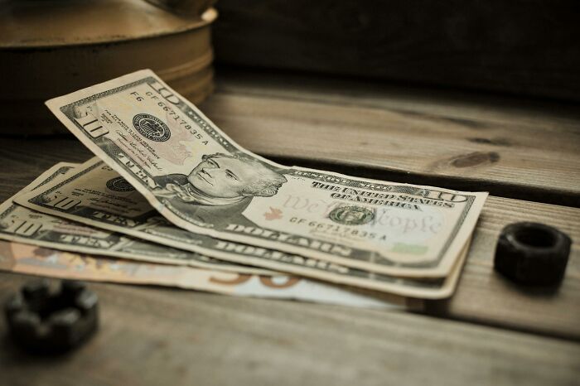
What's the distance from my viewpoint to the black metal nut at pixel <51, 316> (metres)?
The black metal nut at pixel <51, 316> sits about 0.29m away.
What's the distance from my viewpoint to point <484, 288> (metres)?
Point <484, 288> sits about 0.31m away.
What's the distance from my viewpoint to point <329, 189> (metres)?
Point <329, 189> sits about 0.38m away.
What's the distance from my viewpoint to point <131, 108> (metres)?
Point <131, 108> sits about 0.40m away.
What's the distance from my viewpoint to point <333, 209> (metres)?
Point <333, 209> sits about 0.36m away.
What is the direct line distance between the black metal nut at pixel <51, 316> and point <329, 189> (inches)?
Straight line: 5in.
